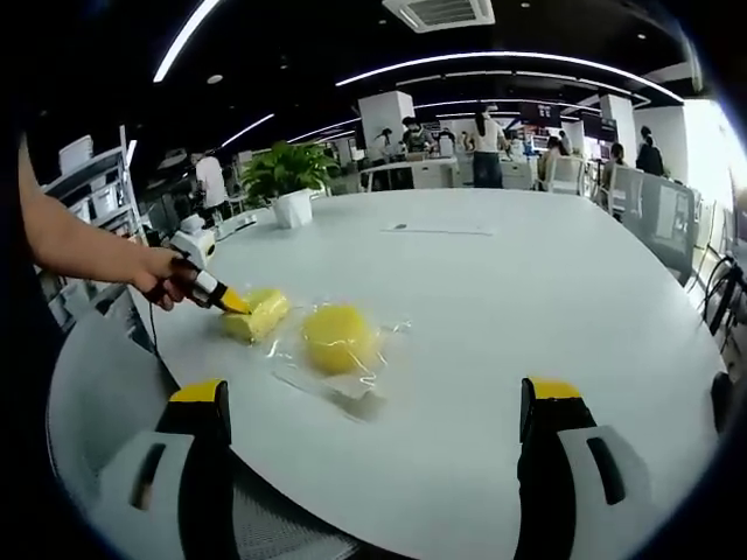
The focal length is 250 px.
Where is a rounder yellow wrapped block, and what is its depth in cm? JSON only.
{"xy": [339, 340], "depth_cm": 24.0}
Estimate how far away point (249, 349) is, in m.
0.294
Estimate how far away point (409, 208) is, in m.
0.838
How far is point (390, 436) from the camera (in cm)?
16.9
